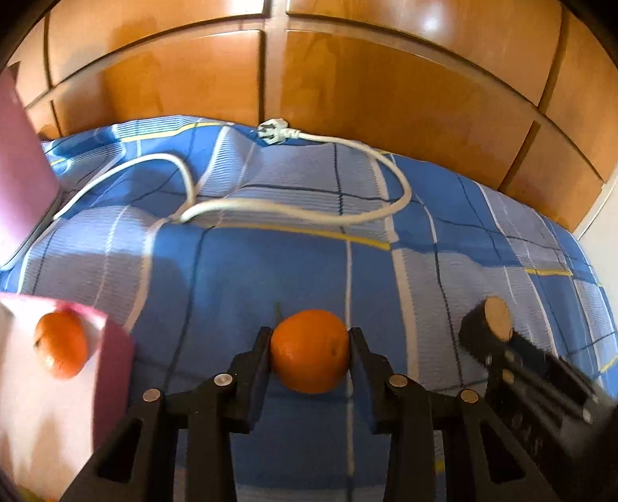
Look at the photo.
<question>what is the distance from camera to the spot at 302,199 minus the distance to the spot at 143,235
Measure in millimetres. No need to be exact. Format: JSON</question>
<answer>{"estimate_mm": 53}</answer>
<question>How far does the spot at 220,107 lie from the point of view of this shot, in millimetres? No need to be exact. Format: JSON</question>
<answer>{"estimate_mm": 244}</answer>
<question>Does the camera see the spot at 135,299 from a shorter distance than the spot at 152,133? Format: JSON</question>
<answer>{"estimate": true}</answer>
<question>How far away from the viewer does the spot at 339,61 sit, in millimetres? No need to be exact. Format: JSON</question>
<answer>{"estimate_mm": 206}</answer>
